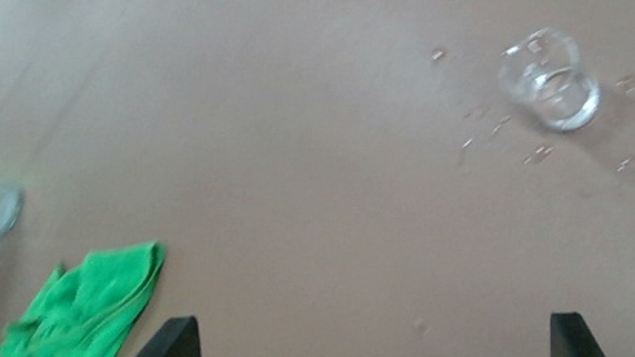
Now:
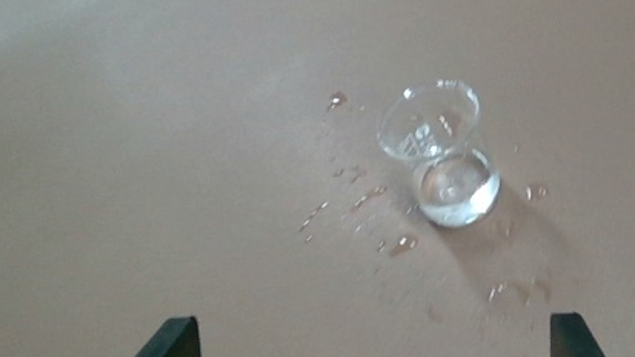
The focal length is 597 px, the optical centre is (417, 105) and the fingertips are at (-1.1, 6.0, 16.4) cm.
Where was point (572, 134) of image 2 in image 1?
out of view
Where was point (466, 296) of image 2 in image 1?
[602, 175]
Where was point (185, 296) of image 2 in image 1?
[392, 238]
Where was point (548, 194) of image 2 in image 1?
out of view
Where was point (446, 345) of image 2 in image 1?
[600, 211]
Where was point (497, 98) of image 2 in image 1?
[573, 16]
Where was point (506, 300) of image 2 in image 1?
[631, 169]
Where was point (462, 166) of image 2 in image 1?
[566, 83]
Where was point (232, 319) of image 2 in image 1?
[438, 239]
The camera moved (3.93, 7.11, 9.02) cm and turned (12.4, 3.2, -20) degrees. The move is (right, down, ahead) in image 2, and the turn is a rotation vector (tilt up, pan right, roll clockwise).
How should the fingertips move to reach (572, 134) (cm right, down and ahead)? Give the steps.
Match in image 1: out of view, so can't triangulate
Estimated depth ≈ 32.2 cm
Right of the camera = (x − centre x) × depth ÷ focal length = (572 − 417) × 32.2 ÷ 597 = 8.4 cm
Down from the camera = (y − centre y) × depth ÷ focal length = (134 − 105) × 32.2 ÷ 597 = 1.6 cm
Offset = (right, down, depth) − fingertips = (8.4, 1.6, 32.2) − (-1.1, 6.0, 16.4) = (9.5, -4.4, 15.8) cm
Would the fingertips close on that exact spot? no
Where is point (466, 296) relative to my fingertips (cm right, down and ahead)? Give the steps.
Match in image 1: (602, 175)
Lens distortion: small
Without the rotation = (602, 175) rotated by (-12.4, -3.2, 20) degrees = (517, 365)
Parallax in y = 365 − 296 = 69 px
Pixels from centre = 365 − 105 = 260 px
Depth = (focal length × move down − pixels from centre × move ahead) ÷ parallax = (597 × 7.11 − 260 × 9.02) ÷ 69 = (4244.67 − 2345.2) ÷ 69 = 1899.47 ÷ 69 = 27.5 cm
Right of the camera = (x − centre x) × depth ÷ focal length = (466 − 417) × 27.5 ÷ 597 = 2.3 cm
Down from the camera = (y − centre y) × depth ÷ focal length = (296 − 105) × 27.5 ÷ 597 = 8.8 cm
Offset = (right, down, depth) − fingertips = (2.3, 8.8, 27.5) − (-1.1, 6.0, 16.4) = (3.4, 2.8, 11.1) cm
Would the fingertips close on that exact spot? no
